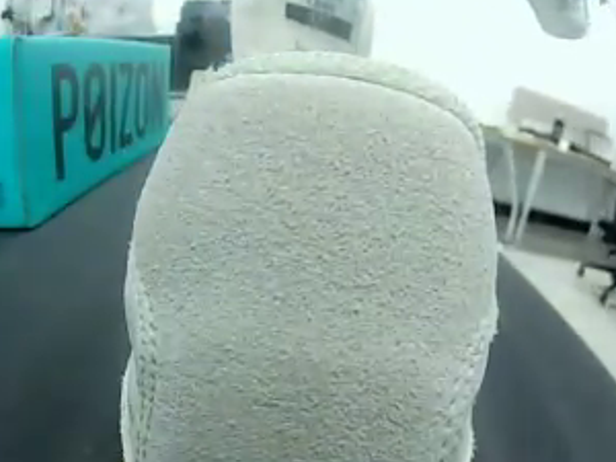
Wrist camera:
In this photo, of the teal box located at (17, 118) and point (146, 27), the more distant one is point (146, 27).
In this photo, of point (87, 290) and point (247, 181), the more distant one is point (87, 290).
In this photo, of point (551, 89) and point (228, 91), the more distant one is point (551, 89).
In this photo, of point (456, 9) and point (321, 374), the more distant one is point (456, 9).
